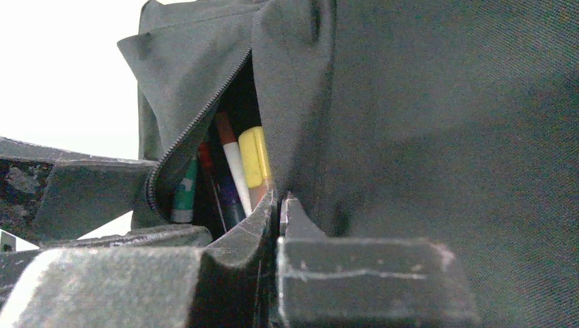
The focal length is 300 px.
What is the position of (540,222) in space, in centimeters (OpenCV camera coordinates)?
(12.0, 2.9, 14.3)

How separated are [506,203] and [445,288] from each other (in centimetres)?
15.5

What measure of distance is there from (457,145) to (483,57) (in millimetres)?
49

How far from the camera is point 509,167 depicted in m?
0.154

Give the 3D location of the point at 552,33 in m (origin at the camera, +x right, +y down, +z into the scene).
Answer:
(0.122, -0.061, 0.138)

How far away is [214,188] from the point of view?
0.231 metres

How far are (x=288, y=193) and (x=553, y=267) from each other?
0.421ft

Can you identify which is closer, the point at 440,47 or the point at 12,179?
the point at 12,179

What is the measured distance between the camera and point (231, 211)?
0.223 metres

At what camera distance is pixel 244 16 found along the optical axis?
0.190m

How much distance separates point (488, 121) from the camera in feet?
0.524

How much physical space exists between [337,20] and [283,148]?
97 millimetres

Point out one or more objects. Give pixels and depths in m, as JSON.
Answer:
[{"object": "yellow marker", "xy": [251, 154], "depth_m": 0.200}, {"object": "white pen", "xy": [235, 164], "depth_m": 0.213}]

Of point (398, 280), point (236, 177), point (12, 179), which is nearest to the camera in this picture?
point (398, 280)

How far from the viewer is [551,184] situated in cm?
14.1

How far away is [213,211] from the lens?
0.231 metres

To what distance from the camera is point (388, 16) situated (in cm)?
18.1

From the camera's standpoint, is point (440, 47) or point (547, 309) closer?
point (547, 309)
